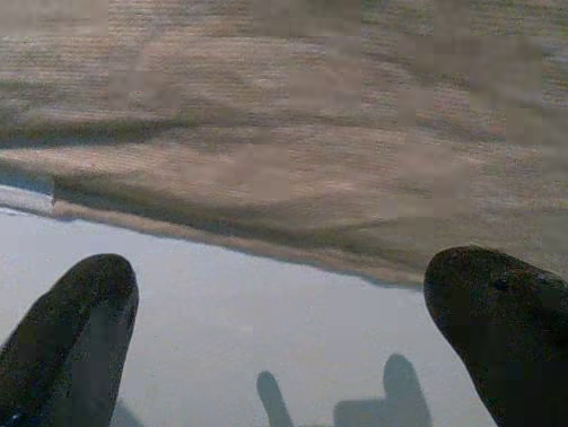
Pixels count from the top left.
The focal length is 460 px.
The surface at [551, 25] is at a depth of 4 in.
The surface at [435, 414] is at a depth of 11 in.
The surface at [33, 390] is at a depth of 2 in.
The surface at [331, 280] is at a depth of 8 in.
